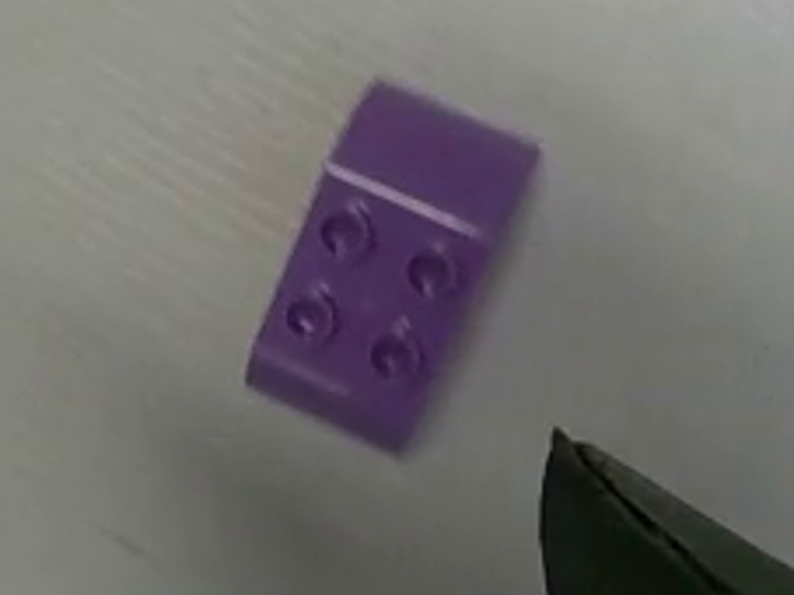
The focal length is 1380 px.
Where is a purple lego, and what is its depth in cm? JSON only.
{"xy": [421, 190], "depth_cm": 23.1}
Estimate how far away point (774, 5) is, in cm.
22.6
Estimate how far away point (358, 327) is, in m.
0.24
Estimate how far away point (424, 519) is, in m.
0.26
